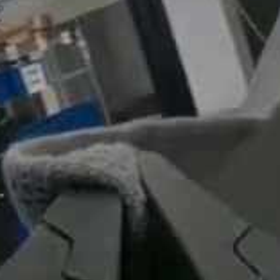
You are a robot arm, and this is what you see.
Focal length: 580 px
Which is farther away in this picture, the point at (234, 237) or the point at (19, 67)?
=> the point at (19, 67)
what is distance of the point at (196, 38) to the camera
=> 203.6 inches
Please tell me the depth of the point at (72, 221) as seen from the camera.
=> 3.0 inches
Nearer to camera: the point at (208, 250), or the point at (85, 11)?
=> the point at (208, 250)
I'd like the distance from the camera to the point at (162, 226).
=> 3.3 inches
